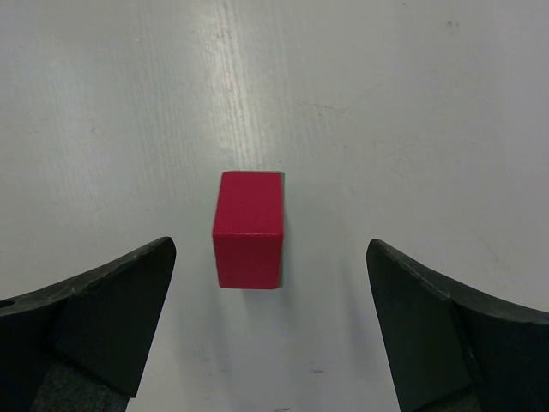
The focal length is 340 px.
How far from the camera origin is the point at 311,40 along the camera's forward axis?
0.245 m

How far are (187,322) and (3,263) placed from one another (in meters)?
0.133

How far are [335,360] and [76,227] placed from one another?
0.683 ft

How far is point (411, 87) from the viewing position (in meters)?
0.249

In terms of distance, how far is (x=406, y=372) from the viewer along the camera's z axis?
103mm

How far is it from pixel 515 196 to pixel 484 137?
0.051 meters

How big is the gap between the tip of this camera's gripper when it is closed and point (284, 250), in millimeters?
95

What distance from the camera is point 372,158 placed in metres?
0.247

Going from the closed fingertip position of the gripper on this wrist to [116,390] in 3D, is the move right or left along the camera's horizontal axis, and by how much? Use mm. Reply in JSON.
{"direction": "left", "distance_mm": 44}

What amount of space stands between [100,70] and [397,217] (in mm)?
238

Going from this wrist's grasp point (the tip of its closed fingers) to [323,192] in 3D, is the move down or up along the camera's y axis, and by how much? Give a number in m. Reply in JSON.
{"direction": "up", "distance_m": 0.027}

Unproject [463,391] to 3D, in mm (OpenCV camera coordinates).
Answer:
(39, 40, 72)

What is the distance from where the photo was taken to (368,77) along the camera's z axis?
0.247m

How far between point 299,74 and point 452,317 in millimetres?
209

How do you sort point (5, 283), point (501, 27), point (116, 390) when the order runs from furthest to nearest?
point (501, 27), point (5, 283), point (116, 390)

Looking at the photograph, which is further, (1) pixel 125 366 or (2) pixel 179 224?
(2) pixel 179 224

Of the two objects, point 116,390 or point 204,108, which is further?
point 204,108

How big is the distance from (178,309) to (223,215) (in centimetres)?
12.6

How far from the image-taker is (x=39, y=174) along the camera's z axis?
9.19 inches

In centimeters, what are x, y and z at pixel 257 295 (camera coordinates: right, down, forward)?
(-1.7, 6.6, 24.1)

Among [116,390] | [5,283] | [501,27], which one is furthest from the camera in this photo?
[501,27]

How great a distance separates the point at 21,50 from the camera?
0.233m

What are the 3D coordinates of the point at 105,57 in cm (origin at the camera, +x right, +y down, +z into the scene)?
(-12.6, -10.4, 23.6)

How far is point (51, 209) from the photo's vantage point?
0.234m

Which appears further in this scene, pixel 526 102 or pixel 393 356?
pixel 526 102

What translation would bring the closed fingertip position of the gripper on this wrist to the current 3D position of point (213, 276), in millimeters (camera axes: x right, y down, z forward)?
(-43, 33, 90)

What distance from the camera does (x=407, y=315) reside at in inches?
3.98
